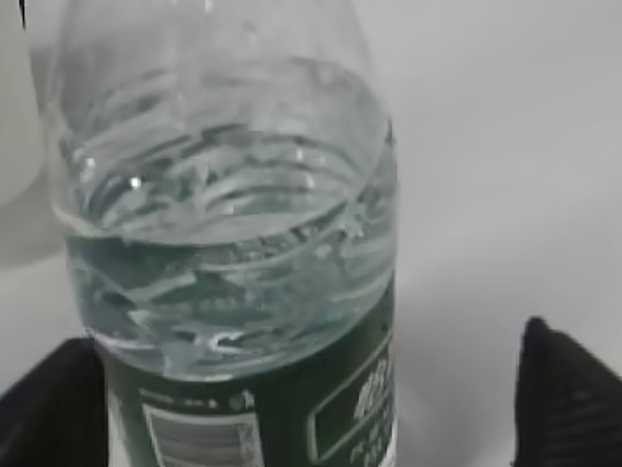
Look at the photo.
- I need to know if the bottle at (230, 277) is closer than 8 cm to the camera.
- No
